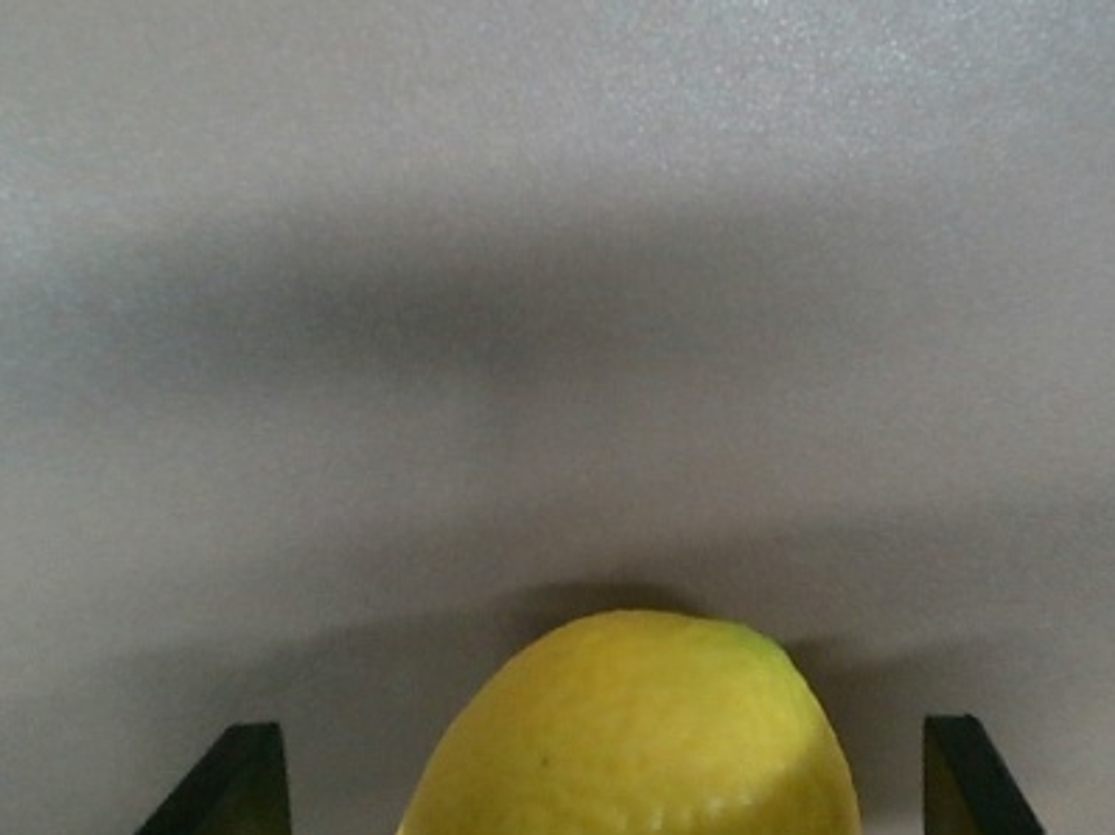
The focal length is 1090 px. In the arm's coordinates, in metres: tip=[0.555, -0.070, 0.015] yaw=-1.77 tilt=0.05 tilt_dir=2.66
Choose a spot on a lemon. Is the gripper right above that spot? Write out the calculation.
Lemon: at (631, 825)
Spot straight below the gripper: (608, 735)
Gap right in the image ≈ 0.004 m
Gap up in the image ≈ 0.005 m (as if seen from straight overhead; perspective puts the point's pixel below the landing spot)
Image right, in the arm's axes = (cos(yaw), sin(yaw)) = (cos(-1.77), sin(-1.77)) = (-0.198, -0.980)
Image up, in the arm's axes = (-sin(yaw), cos(yaw)) = (0.980, -0.198)
Move = gap right × image right + gap up × image up = 0.004 × (-0.198, -0.980) + 0.005 × (0.980, -0.198) = (0.004, -0.005) m
New position = tip + move = (0.555, -0.070) + (0.004, -0.005) = (0.559, -0.075) m
Distance to move = √(0.004² + (-0.005)²) = 0.006 m
Lined up (within 0.02 m)? 0.006 < 0.02, so yes
